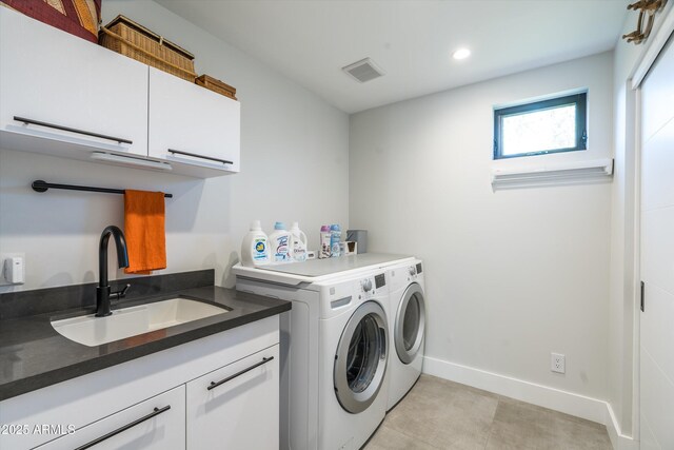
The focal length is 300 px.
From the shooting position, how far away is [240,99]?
1.97 meters

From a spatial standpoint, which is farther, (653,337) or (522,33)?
(522,33)

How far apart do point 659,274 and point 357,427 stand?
1564mm

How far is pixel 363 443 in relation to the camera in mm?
1697

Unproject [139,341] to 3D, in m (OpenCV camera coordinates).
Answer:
(-0.59, 0.35, 0.89)

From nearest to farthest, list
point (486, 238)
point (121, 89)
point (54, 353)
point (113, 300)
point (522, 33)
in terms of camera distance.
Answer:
point (54, 353), point (121, 89), point (113, 300), point (522, 33), point (486, 238)

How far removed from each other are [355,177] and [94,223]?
214 centimetres

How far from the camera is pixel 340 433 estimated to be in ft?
4.92

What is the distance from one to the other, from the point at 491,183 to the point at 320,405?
1.93 m

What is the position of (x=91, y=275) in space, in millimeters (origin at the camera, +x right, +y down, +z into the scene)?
(-1099, 226, 1326)

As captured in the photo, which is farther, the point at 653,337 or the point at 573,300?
the point at 573,300

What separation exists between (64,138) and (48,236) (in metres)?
0.47

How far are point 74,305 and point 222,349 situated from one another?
27.7 inches

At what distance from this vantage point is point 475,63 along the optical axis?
6.81ft

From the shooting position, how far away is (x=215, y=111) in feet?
4.81

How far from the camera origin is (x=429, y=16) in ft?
5.31

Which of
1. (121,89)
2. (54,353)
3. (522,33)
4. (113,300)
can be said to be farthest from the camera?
(522,33)

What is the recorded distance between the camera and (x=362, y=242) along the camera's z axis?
8.99ft

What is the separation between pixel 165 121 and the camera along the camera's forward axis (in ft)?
4.19

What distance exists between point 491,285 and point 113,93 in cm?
254

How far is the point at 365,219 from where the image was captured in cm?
292

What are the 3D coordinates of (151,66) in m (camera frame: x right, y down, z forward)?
(-0.77, -0.65, 1.23)
